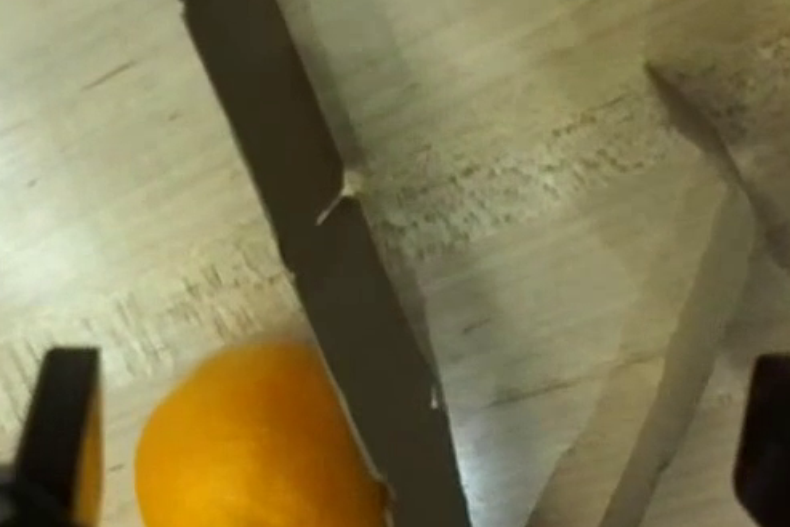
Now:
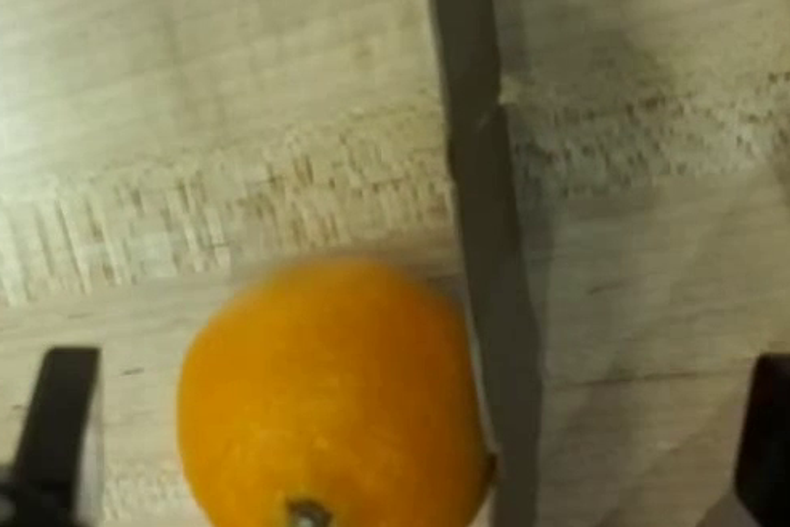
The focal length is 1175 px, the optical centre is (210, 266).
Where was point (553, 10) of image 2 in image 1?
[372, 114]
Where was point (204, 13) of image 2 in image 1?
[105, 168]
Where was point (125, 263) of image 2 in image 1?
hidden
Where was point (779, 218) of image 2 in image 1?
[595, 243]
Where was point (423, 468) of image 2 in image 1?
[320, 503]
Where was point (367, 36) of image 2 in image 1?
[235, 161]
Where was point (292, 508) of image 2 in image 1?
out of view
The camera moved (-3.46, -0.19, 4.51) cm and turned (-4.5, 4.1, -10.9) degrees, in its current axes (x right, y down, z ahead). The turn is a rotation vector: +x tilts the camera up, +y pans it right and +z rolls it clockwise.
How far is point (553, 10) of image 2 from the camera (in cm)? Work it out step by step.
Same point in image 1: (372, 114)
Lens distortion: small
Without the rotation = (372, 114) rotated by (4.5, -4.1, 10.9) degrees = (324, 47)
Shift in x = 324 - 553 = -229 px
Pixels from centre = 324 - 210 = 114 px
Depth = (focal length * move right - pixels from centre * move ahead) / shift = (1175 * (-3.46) - 114 * 4.51) / (-229) = (-4065.5 - 514.14) / (-229) = -4579.64 / (-229) = 20.0 cm
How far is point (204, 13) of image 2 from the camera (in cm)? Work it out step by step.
Same point in image 1: (105, 168)
Lens distortion: small
Without the rotation = (105, 168) rotated by (4.5, -4.1, 10.9) degrees = (48, 47)
Shift in x = 48 - 204 = -156 px
Pixels from centre = 48 - 210 = -162 px
Depth = (focal length * move right - pixels from centre * move ahead) / shift = (1175 * (-3.46) - (-162) * 4.51) / (-156) = (-4065.5 - (-730.62)) / (-156) = -3334.88 / (-156) = 21.4 cm
